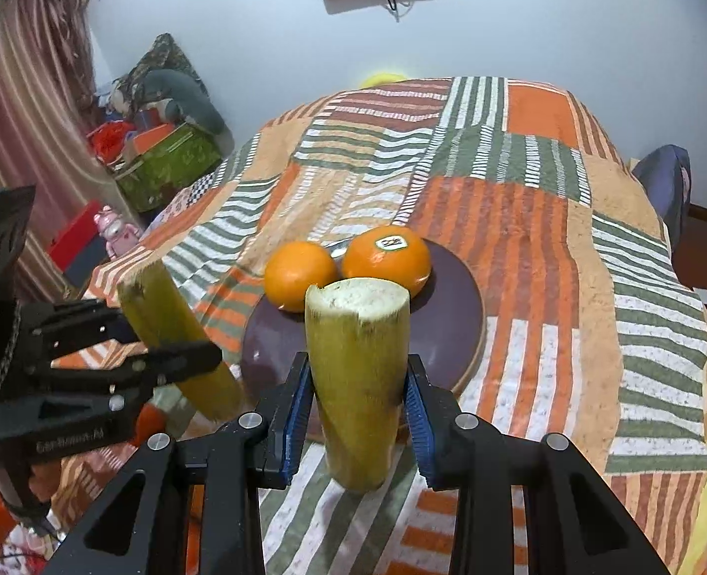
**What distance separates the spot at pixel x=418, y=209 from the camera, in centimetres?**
Around 31.1 cm.

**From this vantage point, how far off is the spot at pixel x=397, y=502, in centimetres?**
Maybe 14.3 cm.

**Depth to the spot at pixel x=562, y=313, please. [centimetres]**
Approximately 19.0 cm.

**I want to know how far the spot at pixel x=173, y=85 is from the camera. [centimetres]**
It's 105.9 cm away.

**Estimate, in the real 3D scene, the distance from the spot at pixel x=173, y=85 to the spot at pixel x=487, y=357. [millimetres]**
Roughly 1650 mm in a straight line.

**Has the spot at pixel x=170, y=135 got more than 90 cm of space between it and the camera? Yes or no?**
yes

